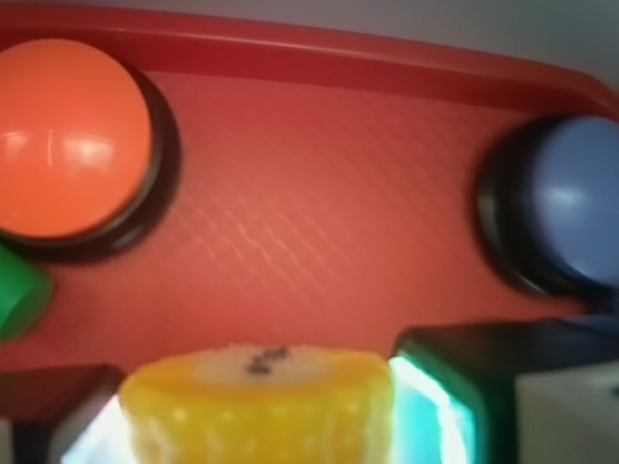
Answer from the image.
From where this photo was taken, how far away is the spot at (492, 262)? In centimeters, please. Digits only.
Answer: 19.1
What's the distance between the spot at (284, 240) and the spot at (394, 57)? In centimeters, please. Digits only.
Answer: 8.8
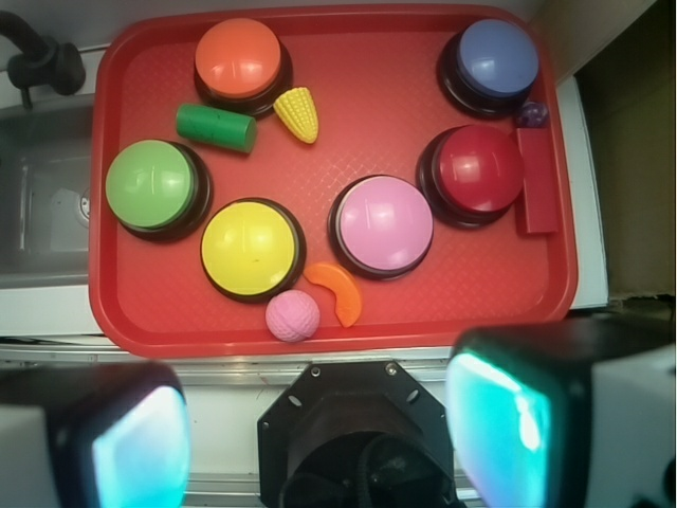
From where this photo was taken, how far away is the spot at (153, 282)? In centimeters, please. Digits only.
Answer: 29.5
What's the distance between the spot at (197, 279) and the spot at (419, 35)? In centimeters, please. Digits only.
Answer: 29.8
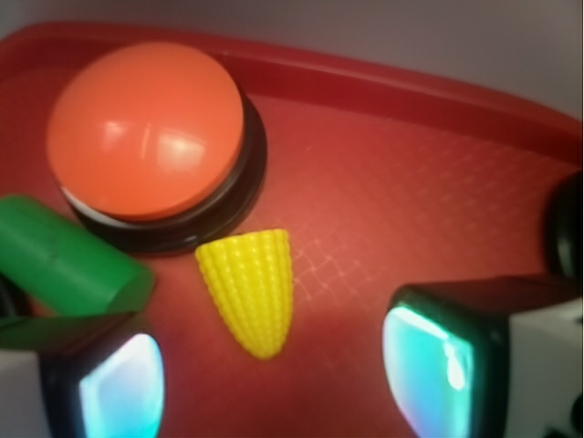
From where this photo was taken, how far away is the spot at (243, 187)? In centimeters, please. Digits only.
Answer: 11.2
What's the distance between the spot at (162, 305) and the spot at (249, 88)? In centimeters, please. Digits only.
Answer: 10.1
